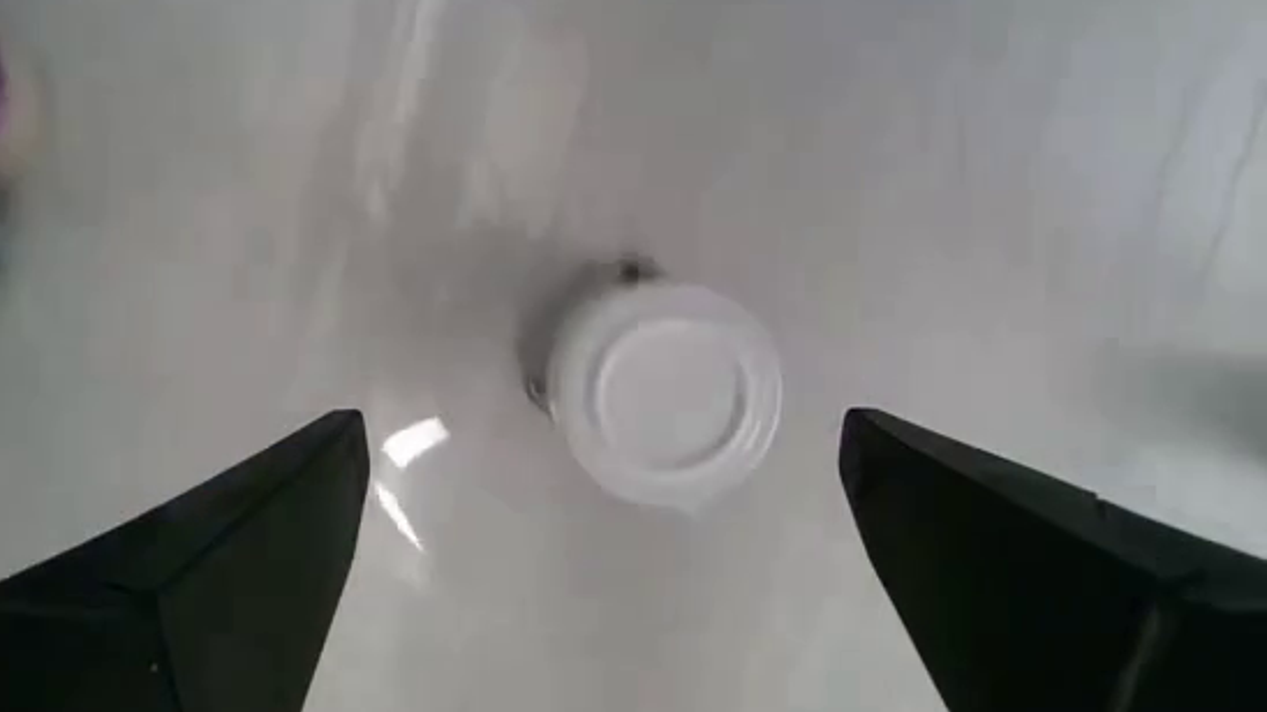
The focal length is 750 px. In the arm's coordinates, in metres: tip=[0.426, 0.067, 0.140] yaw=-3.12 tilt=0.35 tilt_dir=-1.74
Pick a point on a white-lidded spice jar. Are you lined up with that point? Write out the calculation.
White-lidded spice jar: at (667, 389)
Going straight down, the gripper lands at: (583, 402)
Error right in the image ≈ 0.016 m
Error up in the image ≈ 0.003 m
Image right, in the arm's axes = (cos(yaw), sin(yaw)) = (cos(-3.12), sin(-3.12)) = (-1.000, -0.022)
Image up, in the arm's axes = (-sin(yaw), cos(yaw)) = (0.022, -1.000)
Move = error right × image right + error up × image up = 0.016 × (-1.000, -0.022) + 0.003 × (0.022, -1.000) = (-0.016, -0.003) m
Goal = tip + move = (0.426, 0.067) + (-0.016, -0.003) = (0.410, 0.064) m
Distance to move = √((-0.016)² + (-0.003)²) = 0.016 m
Lined up (within 0.02 m)? 0.016 < 0.02, so yes
